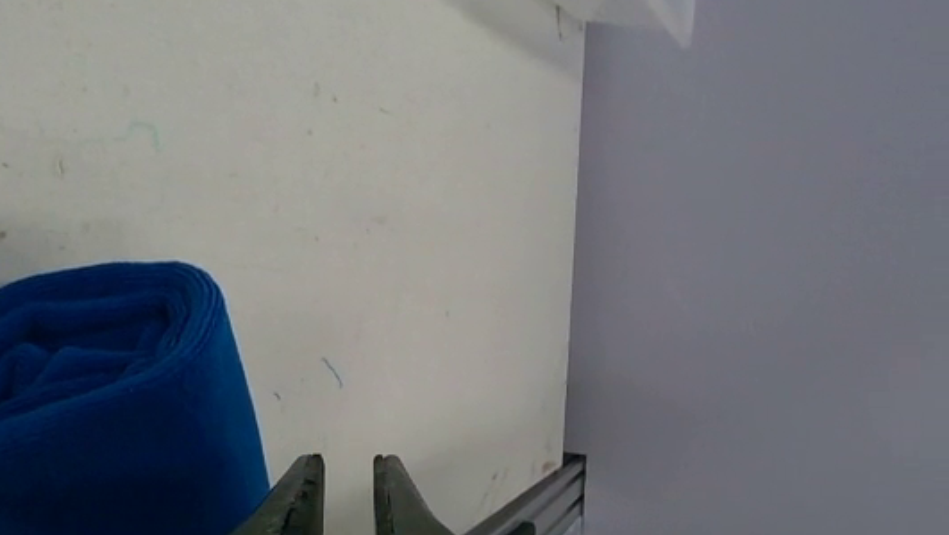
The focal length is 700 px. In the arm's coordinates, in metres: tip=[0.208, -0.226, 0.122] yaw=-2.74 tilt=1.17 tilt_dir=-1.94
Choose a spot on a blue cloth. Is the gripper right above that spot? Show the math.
Blue cloth: at (49, 444)
Going straight down, the gripper lands at: (178, 432)
Gap right in the picture ≈ -0.026 m
Gap up in the picture ≈ 0.001 m
Picture right, in the arm's axes = (cos(yaw), sin(yaw)) = (cos(-2.74), sin(-2.74)) = (-0.920, -0.391)
Picture up, in the arm's axes = (-sin(yaw), cos(yaw)) = (0.391, -0.920)
Move = gap right · picture right + gap up · picture up = -0.026 · (-0.920, -0.391) + 0.001 · (0.391, -0.920) = (0.024, 0.009) m
Goal = tip + move = (0.208, -0.226) + (0.024, 0.009) = (0.232, -0.217) m
Length of the move = √(0.024² + 0.009²) = 0.026 m
Lined up (within 0.02 m)? 0.026 ≥ 0.02, so no
